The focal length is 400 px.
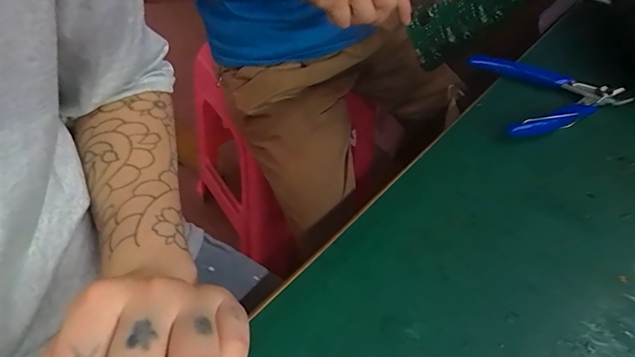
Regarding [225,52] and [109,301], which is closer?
[109,301]

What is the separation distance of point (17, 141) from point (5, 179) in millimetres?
17

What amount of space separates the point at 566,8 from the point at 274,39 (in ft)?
1.354

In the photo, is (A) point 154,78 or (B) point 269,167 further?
(B) point 269,167

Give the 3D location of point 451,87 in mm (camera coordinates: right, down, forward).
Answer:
(205, -139, 604)

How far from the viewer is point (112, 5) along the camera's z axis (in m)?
0.239

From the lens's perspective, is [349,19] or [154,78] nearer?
[154,78]

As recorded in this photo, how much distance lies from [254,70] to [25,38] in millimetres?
452

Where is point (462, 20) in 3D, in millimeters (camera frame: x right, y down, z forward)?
(195, -212, 531)

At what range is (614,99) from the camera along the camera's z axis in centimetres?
32.9

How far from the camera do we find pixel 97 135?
0.298m

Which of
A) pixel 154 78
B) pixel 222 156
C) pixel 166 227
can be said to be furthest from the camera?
pixel 222 156

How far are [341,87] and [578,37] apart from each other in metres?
0.331

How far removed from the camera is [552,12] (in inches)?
22.83

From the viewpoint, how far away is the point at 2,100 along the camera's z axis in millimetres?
166

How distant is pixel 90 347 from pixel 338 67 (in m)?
0.545

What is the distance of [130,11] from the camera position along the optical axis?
10.57 inches

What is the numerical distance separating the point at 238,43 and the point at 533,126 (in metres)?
0.471

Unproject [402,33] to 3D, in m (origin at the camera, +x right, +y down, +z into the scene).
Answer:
(0.140, -0.240, 0.655)

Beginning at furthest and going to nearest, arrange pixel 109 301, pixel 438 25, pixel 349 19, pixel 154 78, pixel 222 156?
pixel 222 156, pixel 438 25, pixel 349 19, pixel 154 78, pixel 109 301

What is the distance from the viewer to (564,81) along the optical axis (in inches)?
13.27

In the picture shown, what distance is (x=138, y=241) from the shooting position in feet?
0.812

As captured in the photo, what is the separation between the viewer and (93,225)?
0.915 ft
